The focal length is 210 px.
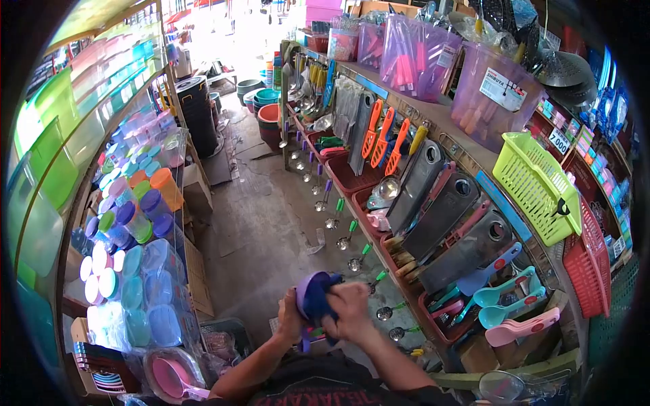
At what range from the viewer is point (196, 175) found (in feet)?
4.594

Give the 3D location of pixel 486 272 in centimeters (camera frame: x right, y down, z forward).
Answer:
(35.9, 15.1, 35.0)

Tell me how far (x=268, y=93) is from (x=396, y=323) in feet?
8.915

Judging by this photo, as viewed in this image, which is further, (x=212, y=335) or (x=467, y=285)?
(x=212, y=335)

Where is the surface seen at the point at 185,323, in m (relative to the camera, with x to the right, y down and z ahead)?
(-0.446, 0.376, 0.470)

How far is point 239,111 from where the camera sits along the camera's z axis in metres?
2.591

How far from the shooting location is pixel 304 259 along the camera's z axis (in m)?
1.457

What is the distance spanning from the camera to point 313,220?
1.684 meters

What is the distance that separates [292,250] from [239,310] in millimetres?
591

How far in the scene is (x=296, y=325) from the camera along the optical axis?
32.7 cm

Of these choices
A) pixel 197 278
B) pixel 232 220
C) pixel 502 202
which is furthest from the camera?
pixel 232 220

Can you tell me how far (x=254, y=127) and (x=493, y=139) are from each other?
2504 mm

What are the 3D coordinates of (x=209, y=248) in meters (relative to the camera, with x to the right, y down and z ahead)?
(-0.895, 0.327, 1.398)

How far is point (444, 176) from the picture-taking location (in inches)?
16.40

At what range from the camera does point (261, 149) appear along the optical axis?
207.7 centimetres

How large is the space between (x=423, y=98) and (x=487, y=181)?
31.8 cm

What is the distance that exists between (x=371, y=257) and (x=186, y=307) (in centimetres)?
124.5

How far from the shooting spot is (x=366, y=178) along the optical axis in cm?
107.9

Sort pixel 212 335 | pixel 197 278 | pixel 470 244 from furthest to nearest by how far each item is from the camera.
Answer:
pixel 197 278 → pixel 212 335 → pixel 470 244

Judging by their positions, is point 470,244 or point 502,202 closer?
point 502,202

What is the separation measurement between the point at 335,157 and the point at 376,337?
33.89 inches

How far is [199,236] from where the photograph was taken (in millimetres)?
1432

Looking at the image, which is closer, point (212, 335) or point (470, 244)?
point (470, 244)
